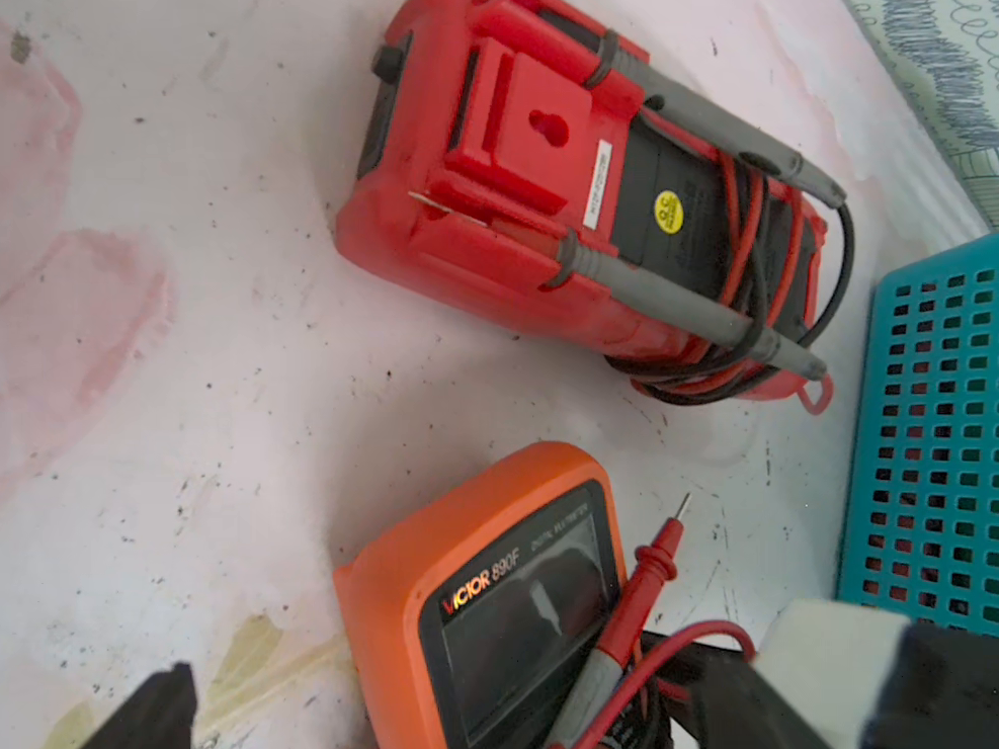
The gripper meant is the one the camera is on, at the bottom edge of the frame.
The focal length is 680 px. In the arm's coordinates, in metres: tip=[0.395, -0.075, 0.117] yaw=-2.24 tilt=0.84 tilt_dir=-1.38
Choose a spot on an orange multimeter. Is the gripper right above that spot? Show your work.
Orange multimeter: at (419, 574)
Where the gripper would land: (221, 575)
Gap right in the picture ≈ 0.031 m
Gap up in the picture ≈ 0.004 m
Picture right, in the arm's axes = (cos(yaw), sin(yaw)) = (cos(-2.24), sin(-2.24)) = (-0.620, -0.784)
Picture up, in the arm's axes = (-sin(yaw), cos(yaw)) = (0.784, -0.620)
Move = gap right · picture right + gap up · picture up = 0.031 · (-0.620, -0.784) + 0.004 · (0.784, -0.620) = (-0.016, -0.027) m
Target = tip + move = (0.395, -0.075) + (-0.016, -0.027) = (0.379, -0.102) m
Distance to move = √((-0.016)² + (-0.027)²) = 0.031 m
Lined up (within 0.02 m)? 0.031 ≥ 0.02, so no
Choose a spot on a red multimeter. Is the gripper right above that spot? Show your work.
Red multimeter: at (544, 204)
Where the gripper would land: (221, 575)
Gap right in the picture ≈ 0.066 m
Gap up in the picture ≈ 0.092 m
Picture right, in the arm's axes = (cos(yaw), sin(yaw)) = (cos(-2.24), sin(-2.24)) = (-0.620, -0.784)
Picture up, in the arm's axes = (-sin(yaw), cos(yaw)) = (0.784, -0.620)
Move = gap right · picture right + gap up · picture up = 0.066 · (-0.620, -0.784) + 0.092 · (0.784, -0.620) = (0.031, -0.109) m
Target = tip + move = (0.395, -0.075) + (0.031, -0.109) = (0.426, -0.184) m
Distance to move = √(0.031² + (-0.109)²) = 0.113 m
Lined up (within 0.02 m)? 0.113 ≥ 0.02, so no
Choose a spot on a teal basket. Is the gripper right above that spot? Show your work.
Teal basket: at (985, 446)
Where the gripper would land: (221, 575)
Gap right in the picture ≈ 0.325 m
Gap up in the picture ≈ 0.025 m
Picture right, in the arm's axes = (cos(yaw), sin(yaw)) = (cos(-2.24), sin(-2.24)) = (-0.620, -0.784)
Picture up, in the arm's axes = (-sin(yaw), cos(yaw)) = (0.784, -0.620)
Move = gap right · picture right + gap up · picture up = 0.325 · (-0.620, -0.784) + 0.025 · (0.784, -0.620) = (-0.182, -0.270) m
Target = tip + move = (0.395, -0.075) + (-0.182, -0.270) = (0.213, -0.345) m
Distance to move = √((-0.182)² + (-0.270)²) = 0.326 m
Lined up (within 0.02 m)? 0.326 ≥ 0.02, so no
